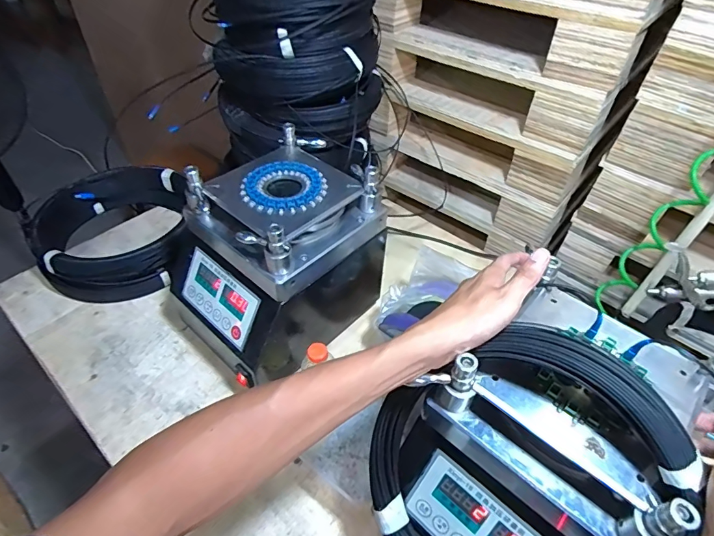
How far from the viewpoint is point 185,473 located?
29.7cm

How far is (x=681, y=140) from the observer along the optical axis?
0.669m

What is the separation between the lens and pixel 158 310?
78.1 centimetres

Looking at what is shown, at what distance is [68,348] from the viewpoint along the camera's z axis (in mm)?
732

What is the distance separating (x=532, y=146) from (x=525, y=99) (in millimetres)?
95

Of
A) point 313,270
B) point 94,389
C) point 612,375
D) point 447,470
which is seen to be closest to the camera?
point 612,375

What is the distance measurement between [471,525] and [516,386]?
6.00 inches

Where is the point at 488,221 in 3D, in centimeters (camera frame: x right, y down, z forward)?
(33.4, -11.8, 107.2)

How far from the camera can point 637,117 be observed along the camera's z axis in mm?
695

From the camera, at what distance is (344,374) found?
1.136ft

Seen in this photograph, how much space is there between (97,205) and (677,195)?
1125 millimetres

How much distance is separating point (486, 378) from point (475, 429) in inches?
2.00

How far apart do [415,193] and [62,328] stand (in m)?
0.856

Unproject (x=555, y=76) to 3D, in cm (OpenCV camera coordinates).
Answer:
(35.7, -34.4, 75.8)

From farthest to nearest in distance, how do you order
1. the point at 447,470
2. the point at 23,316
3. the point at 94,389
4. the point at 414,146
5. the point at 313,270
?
the point at 414,146 → the point at 23,316 → the point at 94,389 → the point at 313,270 → the point at 447,470

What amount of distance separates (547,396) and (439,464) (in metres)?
0.131

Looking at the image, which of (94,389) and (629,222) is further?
(629,222)

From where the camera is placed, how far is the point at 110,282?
0.756 meters

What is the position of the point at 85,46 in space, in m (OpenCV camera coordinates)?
(-1.458, -1.189, 2.266)

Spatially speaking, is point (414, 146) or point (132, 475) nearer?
point (132, 475)

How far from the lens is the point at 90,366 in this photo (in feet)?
2.288

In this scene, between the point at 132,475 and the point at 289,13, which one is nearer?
the point at 132,475

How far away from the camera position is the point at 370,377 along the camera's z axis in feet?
1.151
